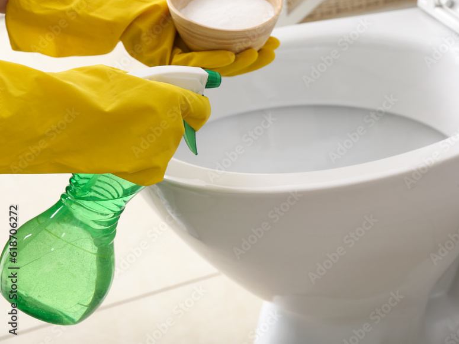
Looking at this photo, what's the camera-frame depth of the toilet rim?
~81.8 cm
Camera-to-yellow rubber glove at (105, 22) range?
~89.0 cm
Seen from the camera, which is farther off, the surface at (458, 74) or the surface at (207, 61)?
the surface at (458, 74)
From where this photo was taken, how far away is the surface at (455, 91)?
~100.2 cm
